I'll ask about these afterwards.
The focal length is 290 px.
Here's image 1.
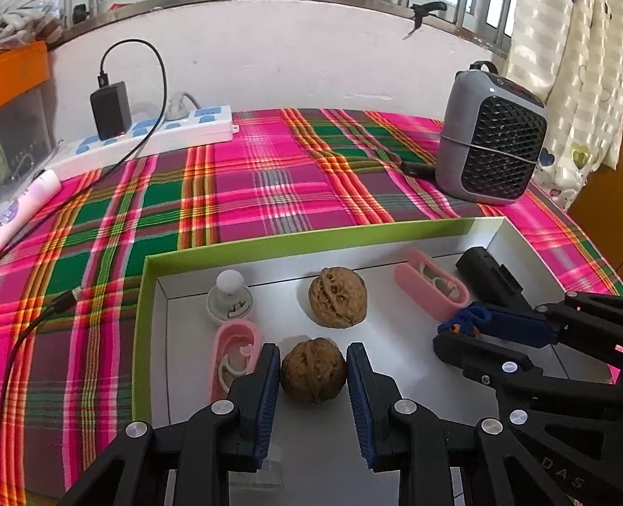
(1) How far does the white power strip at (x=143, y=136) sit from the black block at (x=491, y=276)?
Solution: 35.6 cm
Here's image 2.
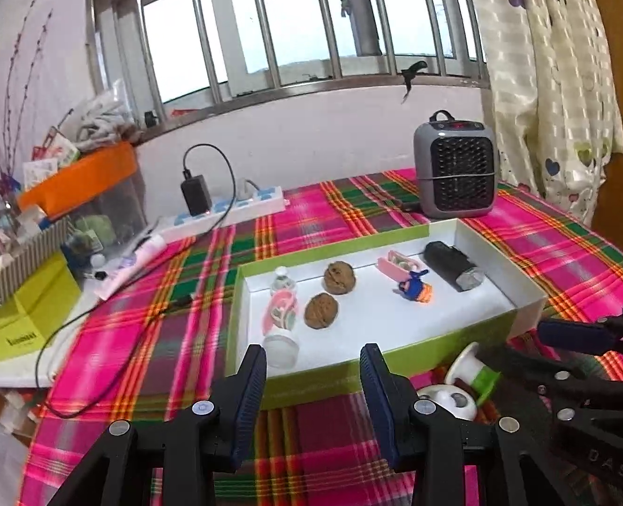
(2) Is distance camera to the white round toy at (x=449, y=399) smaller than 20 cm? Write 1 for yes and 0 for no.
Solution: 1
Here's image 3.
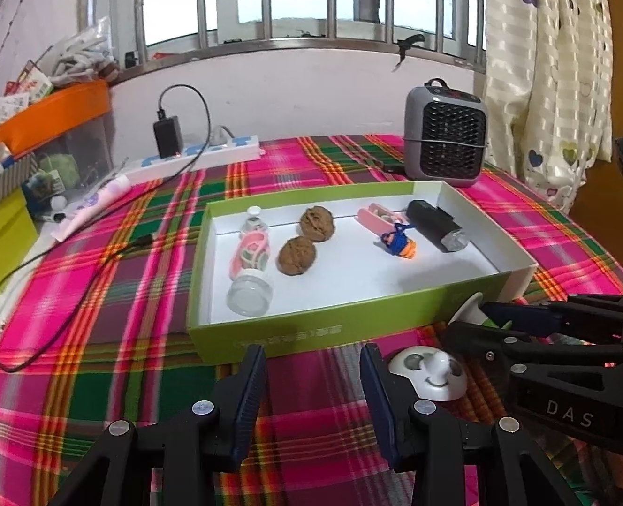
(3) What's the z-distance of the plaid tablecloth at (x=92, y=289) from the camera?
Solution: 21.0 cm
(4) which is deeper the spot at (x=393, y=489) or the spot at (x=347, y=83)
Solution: the spot at (x=347, y=83)
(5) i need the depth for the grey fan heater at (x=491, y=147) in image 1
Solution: 20.9 cm
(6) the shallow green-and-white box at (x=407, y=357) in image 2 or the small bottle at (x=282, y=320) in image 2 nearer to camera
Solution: the shallow green-and-white box
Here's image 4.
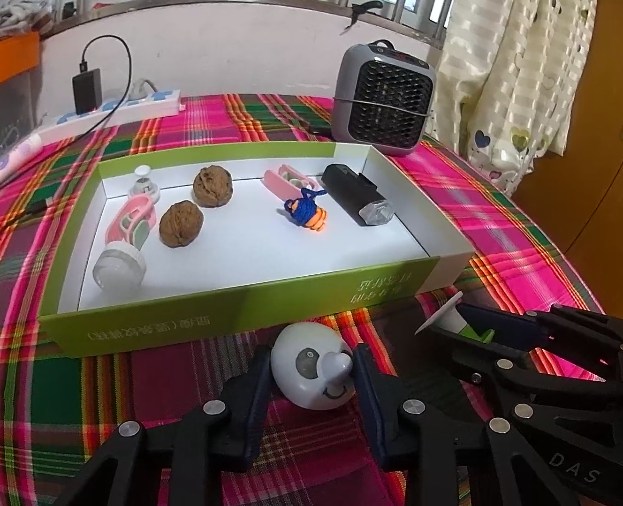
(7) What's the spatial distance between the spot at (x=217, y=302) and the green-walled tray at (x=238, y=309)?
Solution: 1.1 cm
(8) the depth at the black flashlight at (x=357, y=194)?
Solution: 21.3 cm
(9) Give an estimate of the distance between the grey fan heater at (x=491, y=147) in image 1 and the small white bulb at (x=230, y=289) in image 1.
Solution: 24.0 cm
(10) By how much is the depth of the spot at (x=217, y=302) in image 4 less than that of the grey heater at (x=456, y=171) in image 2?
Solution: 21.3 cm
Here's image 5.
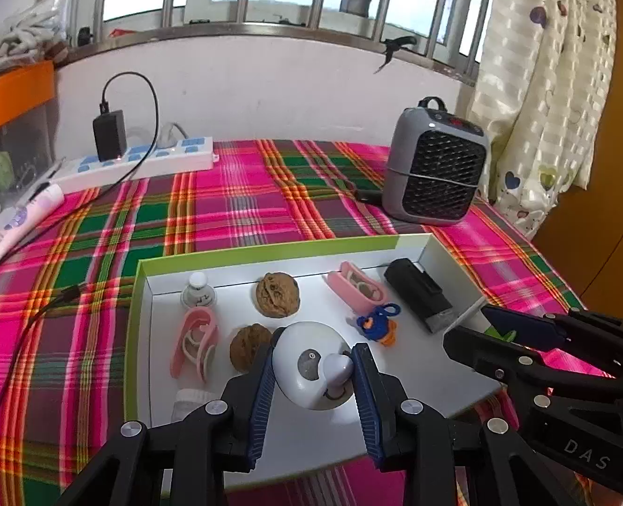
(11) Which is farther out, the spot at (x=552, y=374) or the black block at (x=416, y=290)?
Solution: the black block at (x=416, y=290)
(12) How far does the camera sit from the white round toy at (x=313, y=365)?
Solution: 10.5 cm
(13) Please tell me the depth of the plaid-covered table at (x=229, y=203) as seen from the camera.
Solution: 29.7 cm
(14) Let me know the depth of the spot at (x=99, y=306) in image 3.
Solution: 19.3 cm
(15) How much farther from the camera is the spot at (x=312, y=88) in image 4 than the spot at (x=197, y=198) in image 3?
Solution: 24.2 cm
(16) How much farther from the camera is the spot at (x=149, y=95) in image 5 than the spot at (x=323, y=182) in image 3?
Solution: 6.0 cm
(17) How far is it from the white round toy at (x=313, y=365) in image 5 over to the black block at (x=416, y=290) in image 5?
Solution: 13.0 cm
